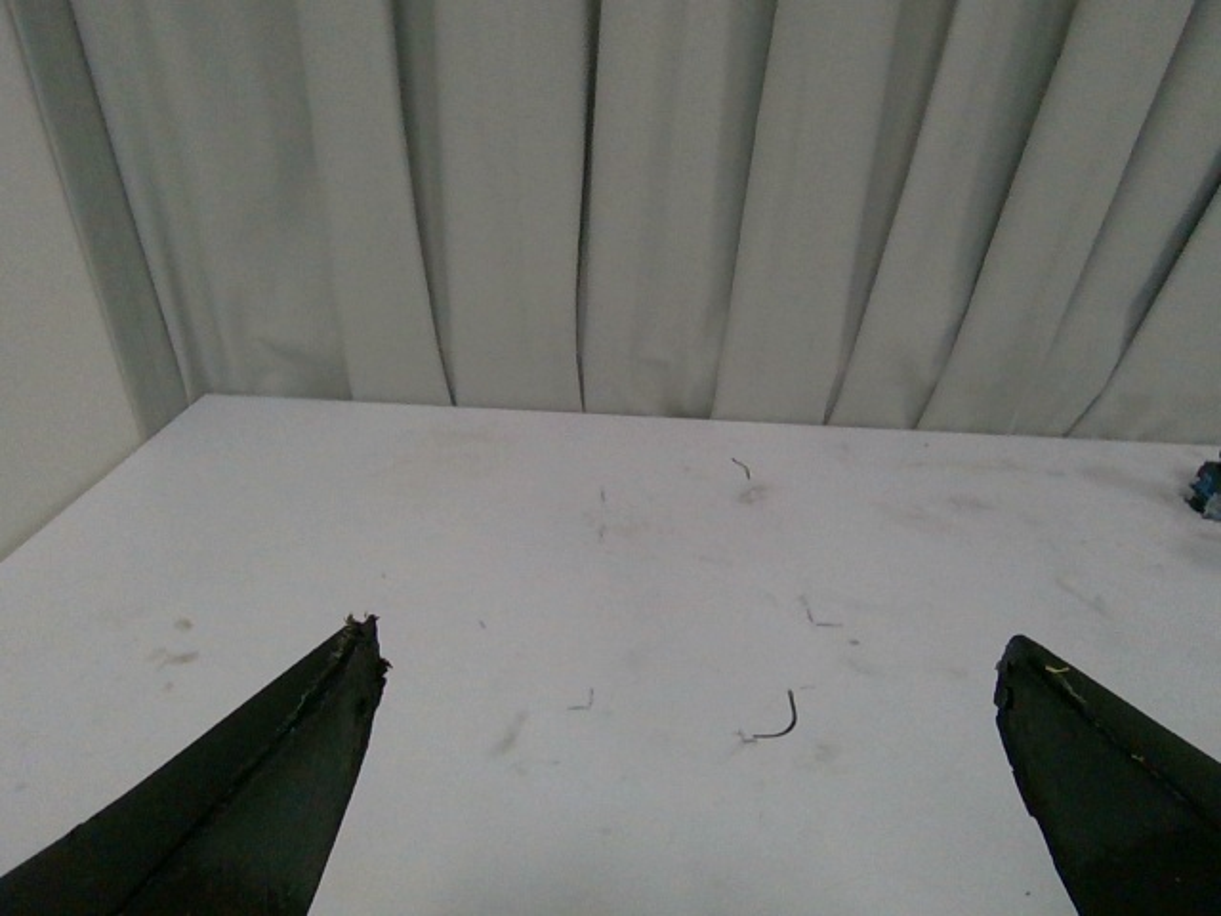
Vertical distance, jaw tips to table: 10 in
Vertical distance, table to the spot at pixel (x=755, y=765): 0 in
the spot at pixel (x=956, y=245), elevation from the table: 7 in
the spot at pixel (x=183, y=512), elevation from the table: 0 in
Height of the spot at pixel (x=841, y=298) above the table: 5 in
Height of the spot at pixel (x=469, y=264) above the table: 6 in
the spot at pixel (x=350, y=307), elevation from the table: 4 in
